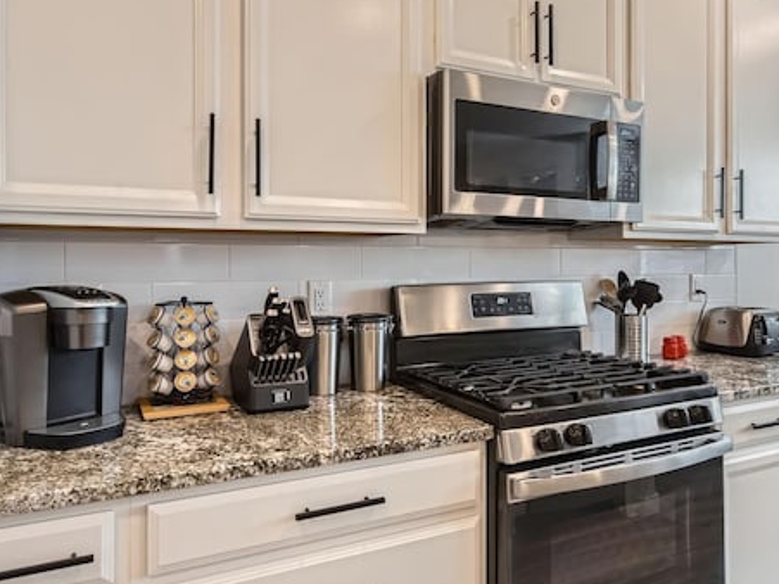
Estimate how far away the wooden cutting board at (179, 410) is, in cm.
160.6
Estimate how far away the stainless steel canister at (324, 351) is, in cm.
182.7
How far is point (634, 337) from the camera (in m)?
2.389
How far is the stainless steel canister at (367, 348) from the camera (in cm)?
189.8
